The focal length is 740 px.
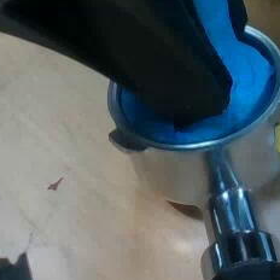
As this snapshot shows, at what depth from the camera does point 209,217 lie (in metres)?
0.23

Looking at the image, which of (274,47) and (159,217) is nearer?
(274,47)

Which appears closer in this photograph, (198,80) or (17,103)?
(198,80)

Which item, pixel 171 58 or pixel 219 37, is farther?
pixel 219 37

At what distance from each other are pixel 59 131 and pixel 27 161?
17 mm

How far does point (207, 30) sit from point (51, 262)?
0.321 feet

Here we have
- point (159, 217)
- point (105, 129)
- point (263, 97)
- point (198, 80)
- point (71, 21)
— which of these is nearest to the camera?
point (71, 21)

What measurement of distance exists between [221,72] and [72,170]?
8.8 centimetres

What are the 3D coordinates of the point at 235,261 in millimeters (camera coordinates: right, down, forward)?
(28, 35, 212)

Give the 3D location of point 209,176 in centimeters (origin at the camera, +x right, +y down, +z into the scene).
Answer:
(2.1, 1.2, 22.9)

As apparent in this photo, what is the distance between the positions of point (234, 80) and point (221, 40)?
0.045 ft

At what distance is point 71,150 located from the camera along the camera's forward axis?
0.28 metres

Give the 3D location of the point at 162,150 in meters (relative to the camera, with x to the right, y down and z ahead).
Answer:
(0.007, 0.003, 0.221)

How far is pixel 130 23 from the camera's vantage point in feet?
0.59

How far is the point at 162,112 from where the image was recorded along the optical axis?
8.43 inches

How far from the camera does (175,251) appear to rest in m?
0.25

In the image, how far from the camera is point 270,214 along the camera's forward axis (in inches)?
9.74

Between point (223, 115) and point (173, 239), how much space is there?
53mm

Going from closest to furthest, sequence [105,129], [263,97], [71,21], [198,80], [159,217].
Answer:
1. [71,21]
2. [198,80]
3. [263,97]
4. [159,217]
5. [105,129]

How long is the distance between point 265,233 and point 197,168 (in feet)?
0.09

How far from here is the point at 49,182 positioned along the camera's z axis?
0.902 feet

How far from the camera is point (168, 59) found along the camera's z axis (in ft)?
0.63

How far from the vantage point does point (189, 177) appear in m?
0.23
